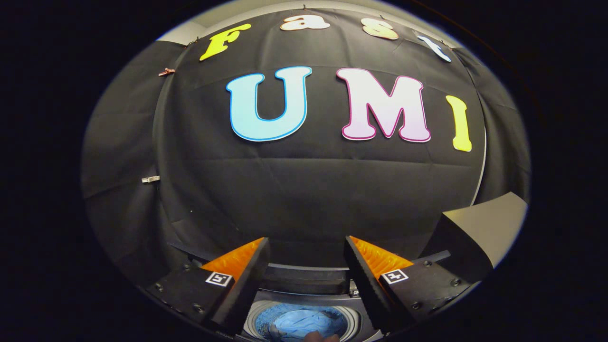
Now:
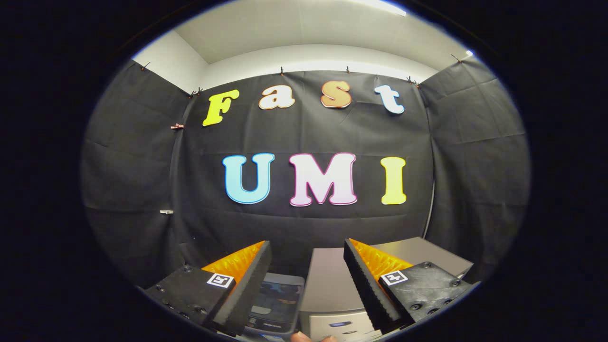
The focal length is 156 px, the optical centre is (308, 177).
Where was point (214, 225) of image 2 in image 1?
[227, 170]
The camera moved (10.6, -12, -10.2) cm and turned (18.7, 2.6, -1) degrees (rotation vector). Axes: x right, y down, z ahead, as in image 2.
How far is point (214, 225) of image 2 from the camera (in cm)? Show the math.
Match in image 1: (227, 170)
Lens distortion: too large to triangulate
Depth by eye ≈ 59.0 cm
